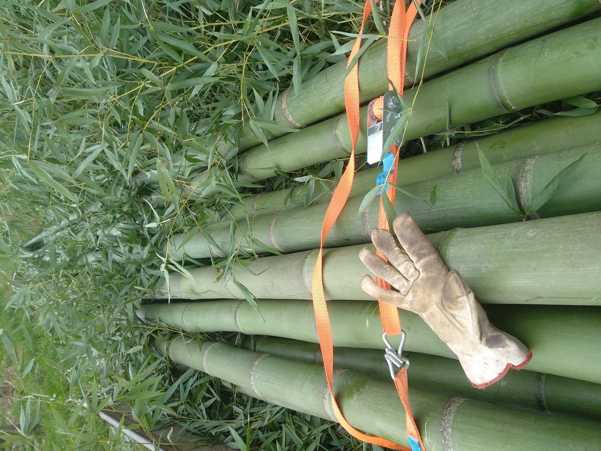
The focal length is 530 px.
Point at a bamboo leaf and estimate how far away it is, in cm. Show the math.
Pixel: (498, 183)
Opposite edges: (476, 144), (520, 216)
Apparent size = sqrt((520 - 476)^2 + (216 - 144)^2) = 84 px
Physical size ≈ 10.9 cm
Depth = focal length * physical size / apparent size = 530 * 10.9 / 84 = 68.8 cm
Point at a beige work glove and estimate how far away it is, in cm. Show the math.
Pixel: (440, 302)
Opposite edges: (372, 232), (506, 371)
Apparent size = sqrt((506 - 372)^2 + (371 - 232)^2) = 193 px
Physical size ≈ 25.2 cm
Depth = focal length * physical size / apparent size = 530 * 25.2 / 193 = 69.2 cm
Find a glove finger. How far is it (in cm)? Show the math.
Pixel: (416, 243)
Opposite edges: (396, 216), (433, 267)
Apparent size = sqrt((433 - 396)^2 + (267 - 216)^2) = 63 px
Physical size ≈ 8.4 cm
Depth = focal length * physical size / apparent size = 530 * 8.4 / 63 = 70.7 cm
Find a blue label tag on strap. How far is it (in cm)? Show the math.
Pixel: (385, 171)
Opposite edges: (378, 193), (390, 152)
Apparent size = sqrt((390 - 378)^2 + (193 - 152)^2) = 43 px
Physical size ≈ 6.8 cm
Depth = focal length * physical size / apparent size = 530 * 6.8 / 43 = 83.8 cm
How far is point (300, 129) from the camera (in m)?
1.107
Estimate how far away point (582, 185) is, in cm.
68.0
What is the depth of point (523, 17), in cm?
73.6
